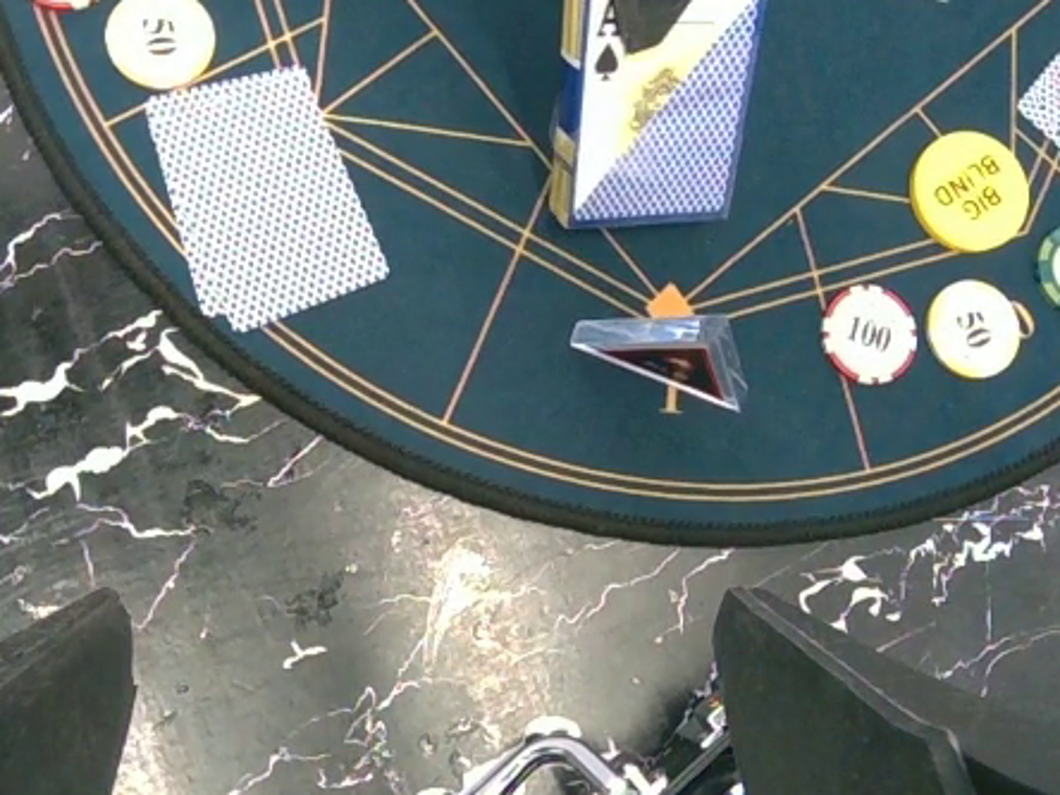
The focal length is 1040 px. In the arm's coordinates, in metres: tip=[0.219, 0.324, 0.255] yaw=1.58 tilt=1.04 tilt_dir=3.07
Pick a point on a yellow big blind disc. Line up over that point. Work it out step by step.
Yellow big blind disc: pixel (970, 182)
Where the gripper would land: (350, 627)
Offset right in the image ≈ 0.255 m
Offset up in the image ≈ 0.179 m
Image right, in the arm's axes = (cos(yaw), sin(yaw)) = (cos(1.58), sin(1.58)) = (-0.009, 1.000)
Image up, in the arm's axes = (-sin(yaw), cos(yaw)) = (-1.000, -0.009)
Move = offset right × image right + offset up × image up = 0.255 × (-0.009, 1.000) + 0.179 × (-1.000, -0.009) = (-0.181, 0.253) m
New position = tip + move = (0.219, 0.324) + (-0.181, 0.253) = (0.038, 0.577) m
Distance to move = √((-0.181)² + 0.253²) = 0.311 m
Lined up before the move (within 0.02 m)? 0.311 ≥ 0.02, so no
